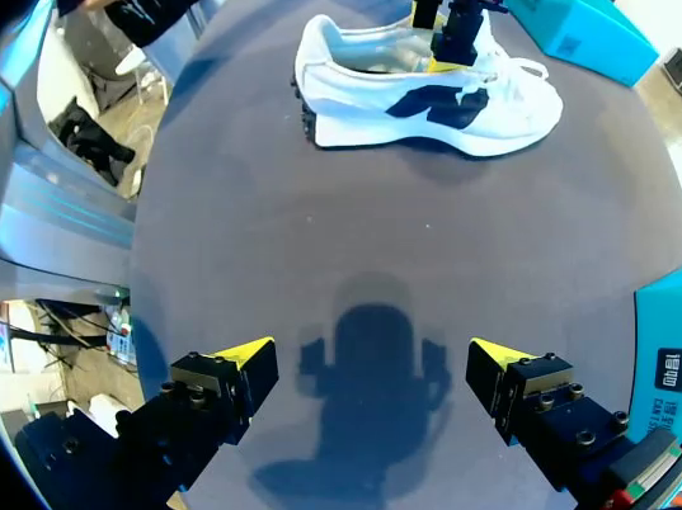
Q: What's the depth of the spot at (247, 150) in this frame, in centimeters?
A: Approximately 27.4 cm
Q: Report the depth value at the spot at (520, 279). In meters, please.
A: Approximately 0.212 m
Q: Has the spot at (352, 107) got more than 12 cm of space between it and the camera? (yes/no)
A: Yes
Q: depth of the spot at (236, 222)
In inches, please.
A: Approximately 10.2 in
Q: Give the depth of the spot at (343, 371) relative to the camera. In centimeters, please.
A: Approximately 22.1 cm
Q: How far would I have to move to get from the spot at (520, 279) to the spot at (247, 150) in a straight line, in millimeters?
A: Approximately 318 mm
